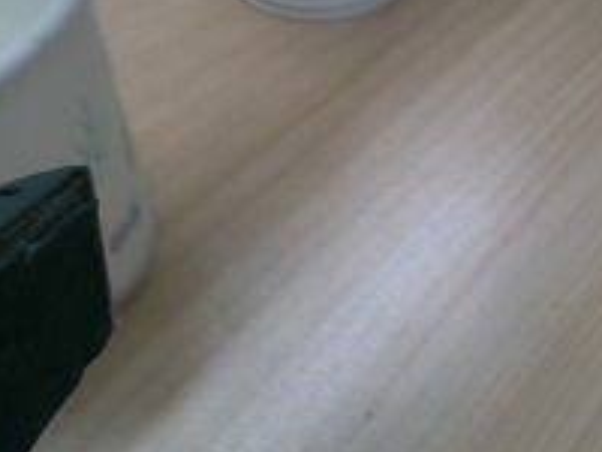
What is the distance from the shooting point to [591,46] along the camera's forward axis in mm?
215

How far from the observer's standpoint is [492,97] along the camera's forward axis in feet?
0.673

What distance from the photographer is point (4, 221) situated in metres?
0.076

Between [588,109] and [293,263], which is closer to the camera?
[293,263]

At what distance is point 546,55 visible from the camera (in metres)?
0.214

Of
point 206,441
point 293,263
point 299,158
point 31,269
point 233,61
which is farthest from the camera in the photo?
point 233,61

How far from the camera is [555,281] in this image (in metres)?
0.166

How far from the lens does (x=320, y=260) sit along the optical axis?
0.579 ft

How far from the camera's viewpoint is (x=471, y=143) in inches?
7.67

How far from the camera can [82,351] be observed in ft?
0.278

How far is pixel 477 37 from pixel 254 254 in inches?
4.44

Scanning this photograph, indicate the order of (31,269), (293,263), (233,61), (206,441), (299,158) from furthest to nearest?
1. (233,61)
2. (299,158)
3. (293,263)
4. (206,441)
5. (31,269)

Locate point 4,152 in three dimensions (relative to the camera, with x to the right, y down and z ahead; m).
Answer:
(-0.049, -0.013, 0.116)

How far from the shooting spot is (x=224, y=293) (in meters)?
0.174

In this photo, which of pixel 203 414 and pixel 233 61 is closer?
pixel 203 414

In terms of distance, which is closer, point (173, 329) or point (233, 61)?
point (173, 329)

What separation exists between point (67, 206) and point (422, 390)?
99mm

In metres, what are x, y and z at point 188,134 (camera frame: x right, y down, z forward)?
(-0.034, -0.029, 0.207)

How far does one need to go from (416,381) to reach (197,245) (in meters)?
0.070

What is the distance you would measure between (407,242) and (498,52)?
0.085 meters

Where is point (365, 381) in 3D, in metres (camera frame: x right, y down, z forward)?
(0.016, 0.037, 0.156)

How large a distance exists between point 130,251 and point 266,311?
0.119 feet

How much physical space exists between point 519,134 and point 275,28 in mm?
95
